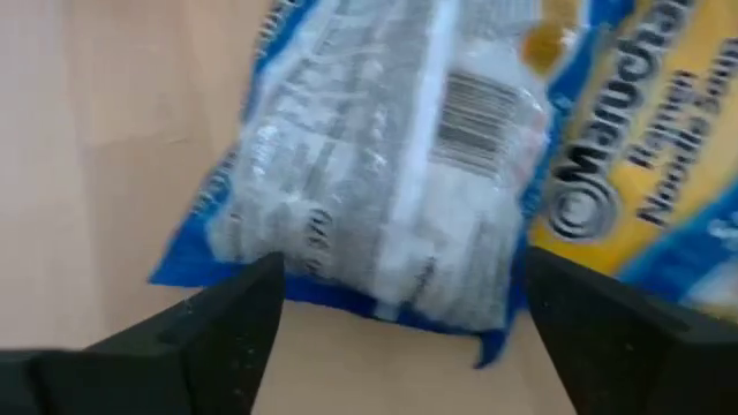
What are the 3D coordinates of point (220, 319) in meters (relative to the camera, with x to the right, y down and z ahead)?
(-0.027, 0.021, 0.068)

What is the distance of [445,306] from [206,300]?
6.8 centimetres

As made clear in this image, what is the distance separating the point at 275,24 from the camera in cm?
12.7

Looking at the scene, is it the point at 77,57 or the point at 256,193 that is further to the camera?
the point at 77,57

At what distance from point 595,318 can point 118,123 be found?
17.1 cm

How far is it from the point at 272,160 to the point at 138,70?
85 millimetres

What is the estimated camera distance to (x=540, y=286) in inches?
3.85

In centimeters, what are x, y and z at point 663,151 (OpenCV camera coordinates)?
(9.4, -1.8, 11.7)

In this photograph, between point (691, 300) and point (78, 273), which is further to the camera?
point (78, 273)

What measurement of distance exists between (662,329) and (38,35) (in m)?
0.221

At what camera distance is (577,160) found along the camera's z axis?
0.411 ft

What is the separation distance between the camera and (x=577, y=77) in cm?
12.9

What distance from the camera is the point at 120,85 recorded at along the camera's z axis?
0.149m

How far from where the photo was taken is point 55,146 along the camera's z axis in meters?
0.144

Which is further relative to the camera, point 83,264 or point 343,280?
point 83,264

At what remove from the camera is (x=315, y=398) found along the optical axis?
137 mm

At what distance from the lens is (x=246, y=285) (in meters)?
0.081

